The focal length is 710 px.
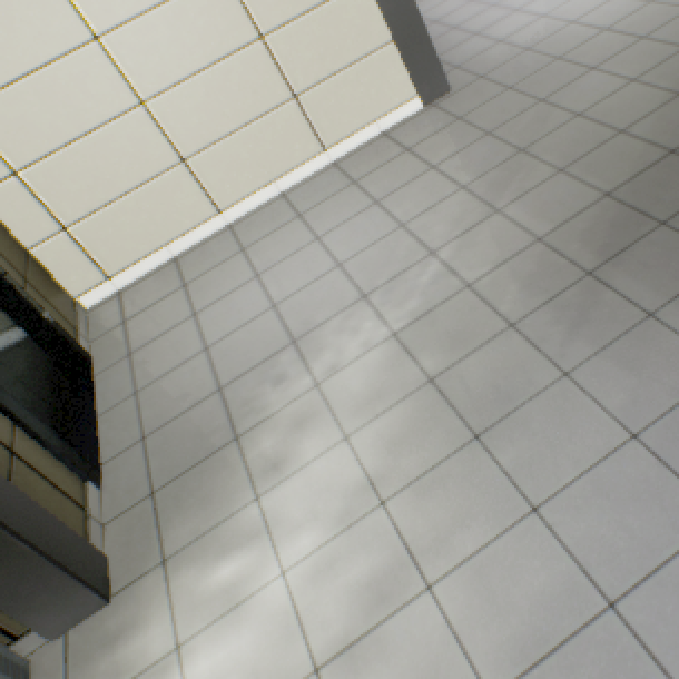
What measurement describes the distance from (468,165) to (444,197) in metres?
0.37

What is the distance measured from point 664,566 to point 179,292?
13.6 ft

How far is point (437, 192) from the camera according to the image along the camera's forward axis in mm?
4916

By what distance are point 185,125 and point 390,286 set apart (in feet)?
7.77

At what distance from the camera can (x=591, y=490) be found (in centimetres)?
266

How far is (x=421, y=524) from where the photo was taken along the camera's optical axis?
296cm

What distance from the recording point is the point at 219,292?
5314mm

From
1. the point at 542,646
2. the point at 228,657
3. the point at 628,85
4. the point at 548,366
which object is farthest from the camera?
the point at 628,85

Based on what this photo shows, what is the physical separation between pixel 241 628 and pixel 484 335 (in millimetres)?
1730

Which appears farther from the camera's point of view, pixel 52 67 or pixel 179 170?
pixel 179 170

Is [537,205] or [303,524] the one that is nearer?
[303,524]

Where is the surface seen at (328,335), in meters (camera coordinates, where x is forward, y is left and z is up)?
(4.28, 0.03, 0.03)

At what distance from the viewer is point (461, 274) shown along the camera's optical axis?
408 centimetres

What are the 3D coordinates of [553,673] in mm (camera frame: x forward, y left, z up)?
(2266, -706, -1086)

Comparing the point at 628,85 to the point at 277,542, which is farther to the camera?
the point at 628,85

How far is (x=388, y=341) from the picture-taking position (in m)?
3.96

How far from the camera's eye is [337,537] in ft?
10.3

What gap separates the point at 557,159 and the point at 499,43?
8.18 ft

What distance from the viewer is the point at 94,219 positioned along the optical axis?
5846 mm

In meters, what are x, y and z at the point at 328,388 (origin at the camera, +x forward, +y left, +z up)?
(3.92, 0.03, -0.26)

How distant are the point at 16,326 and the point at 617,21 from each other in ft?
16.8

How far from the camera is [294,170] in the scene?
6086 millimetres

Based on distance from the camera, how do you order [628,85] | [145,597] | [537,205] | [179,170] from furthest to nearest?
[179,170] → [628,85] → [537,205] → [145,597]
